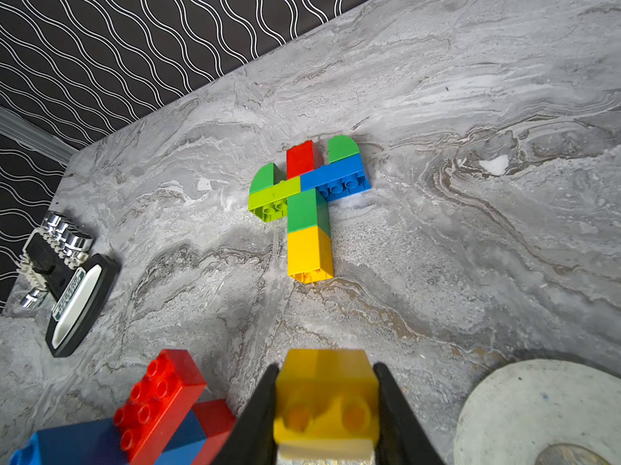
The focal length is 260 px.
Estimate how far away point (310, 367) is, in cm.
9.1
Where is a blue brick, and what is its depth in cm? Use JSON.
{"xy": [338, 179], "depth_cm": 25.0}
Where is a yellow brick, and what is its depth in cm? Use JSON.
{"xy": [309, 242], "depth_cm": 23.6}
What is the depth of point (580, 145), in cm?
20.8
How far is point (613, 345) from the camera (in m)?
0.16
